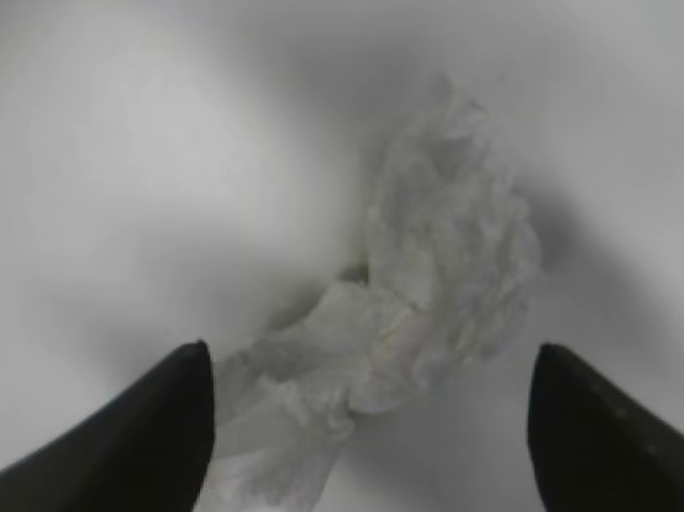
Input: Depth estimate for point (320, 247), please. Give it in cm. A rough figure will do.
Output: 14 cm
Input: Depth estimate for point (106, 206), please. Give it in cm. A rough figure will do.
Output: 14 cm
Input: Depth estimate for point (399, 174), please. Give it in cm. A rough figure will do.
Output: 14 cm
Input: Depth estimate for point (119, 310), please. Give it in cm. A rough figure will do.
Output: 14 cm
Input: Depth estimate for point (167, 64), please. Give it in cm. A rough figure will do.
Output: 13 cm
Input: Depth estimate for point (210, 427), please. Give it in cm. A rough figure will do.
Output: 12 cm
